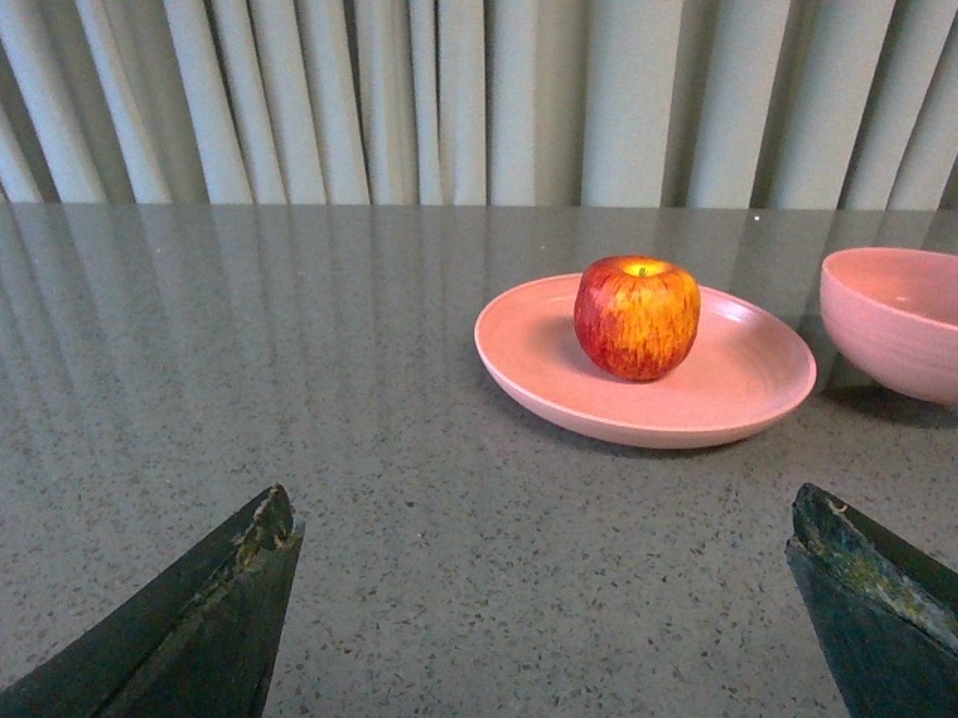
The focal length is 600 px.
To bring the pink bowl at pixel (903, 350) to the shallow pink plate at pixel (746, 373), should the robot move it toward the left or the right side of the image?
left

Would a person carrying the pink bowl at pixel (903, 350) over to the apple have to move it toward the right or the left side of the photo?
left

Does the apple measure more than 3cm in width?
yes

